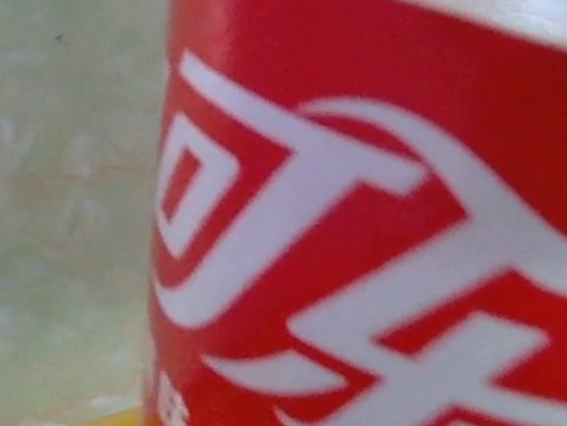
The range from the camera to the surface at 76,388 is nineteen centimetres.
The surface at 66,75 is at a depth of twenty centimetres.
The distance of the surface at 66,75 from the surface at 102,207 is about four centimetres.
